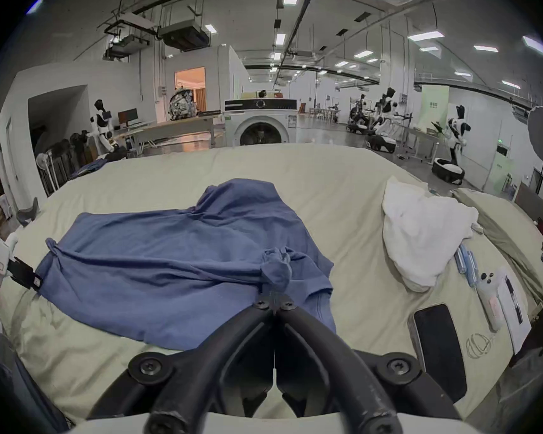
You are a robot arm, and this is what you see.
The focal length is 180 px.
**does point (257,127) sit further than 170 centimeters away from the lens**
No.

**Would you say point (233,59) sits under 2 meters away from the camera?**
No.

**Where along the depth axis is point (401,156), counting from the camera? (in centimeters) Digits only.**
317.3

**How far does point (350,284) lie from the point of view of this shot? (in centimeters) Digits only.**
23.2

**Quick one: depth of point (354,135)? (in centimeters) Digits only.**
524.0

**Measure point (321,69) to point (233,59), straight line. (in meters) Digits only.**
3.446

